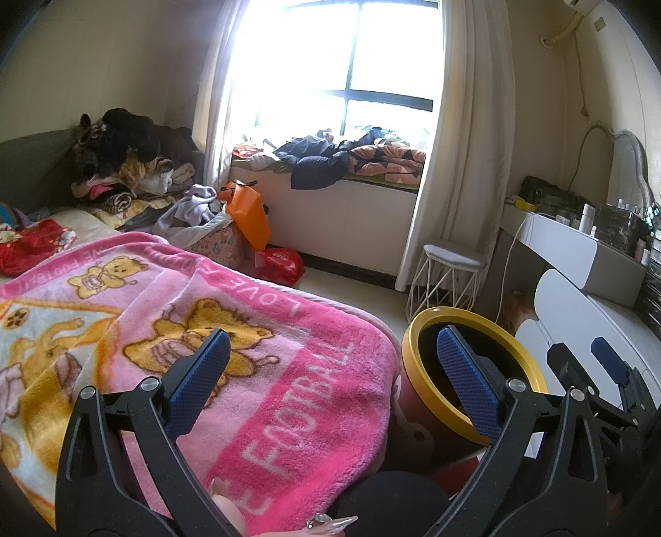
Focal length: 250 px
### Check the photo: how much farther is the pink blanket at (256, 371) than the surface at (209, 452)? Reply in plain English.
The distance from the camera to the pink blanket at (256, 371) exceeds that to the surface at (209, 452) by 0.12 m.

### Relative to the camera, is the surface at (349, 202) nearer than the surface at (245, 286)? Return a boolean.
false

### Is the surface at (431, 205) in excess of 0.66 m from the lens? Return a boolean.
true

